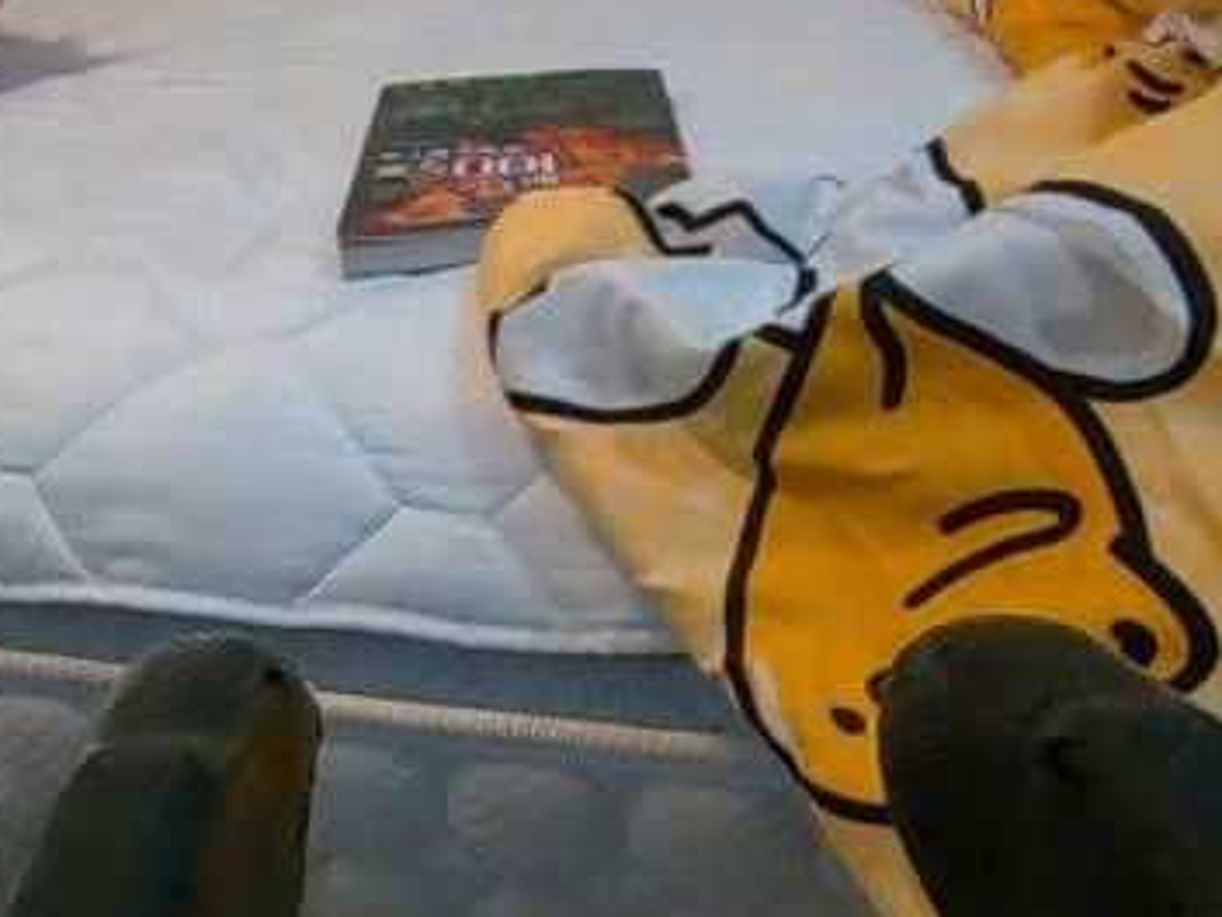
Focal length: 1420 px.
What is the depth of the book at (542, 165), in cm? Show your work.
Real size ~ 13.9 cm
Opposite edges: (352, 182), (681, 154)
Apparent size = sqrt((681 - 352)**2 + (182 - 154)**2) = 330 px
Distance = focal length * real size / apparent size = 1420 * 13.9 / 330 = 59.8 cm
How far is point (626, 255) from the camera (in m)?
0.476
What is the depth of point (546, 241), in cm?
48.9
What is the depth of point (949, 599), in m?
0.372
